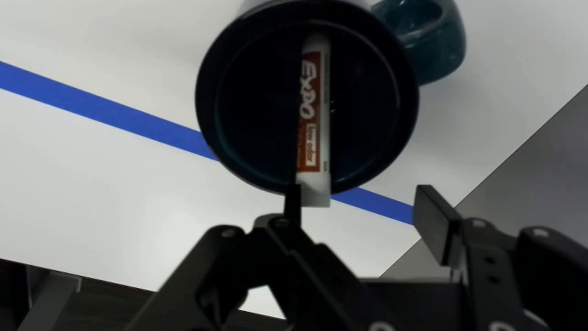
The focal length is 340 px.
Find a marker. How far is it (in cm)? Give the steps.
Location: (316, 111)
Endpoints: (313, 35), (313, 207)
Span in the image = 207 - 35 = 172 px
Physical span ≈ 9.4 cm
Depth = focal length · physical span / span in the image = 340 · 9.4 / 172 = 18.6 cm
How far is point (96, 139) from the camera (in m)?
0.270
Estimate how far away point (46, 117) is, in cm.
25.7
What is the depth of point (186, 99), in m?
0.248
